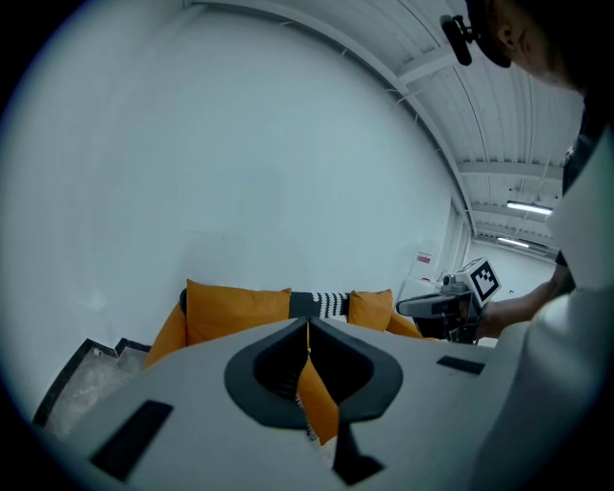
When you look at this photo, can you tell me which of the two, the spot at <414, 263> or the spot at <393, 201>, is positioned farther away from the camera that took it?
the spot at <414, 263>

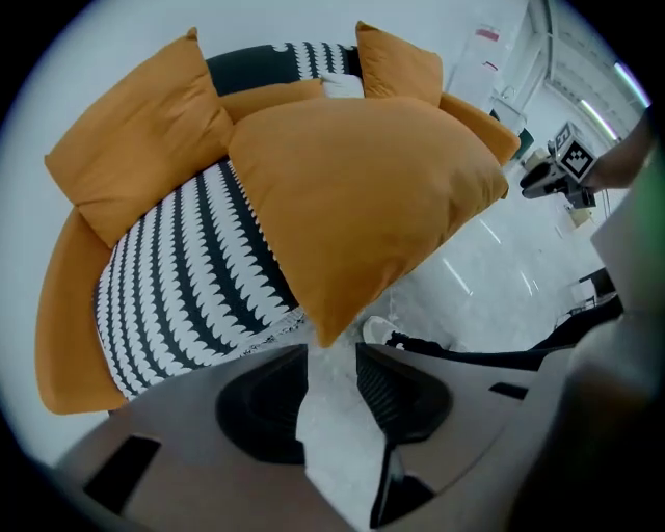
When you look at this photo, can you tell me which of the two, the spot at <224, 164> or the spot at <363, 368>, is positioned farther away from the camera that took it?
the spot at <224, 164>

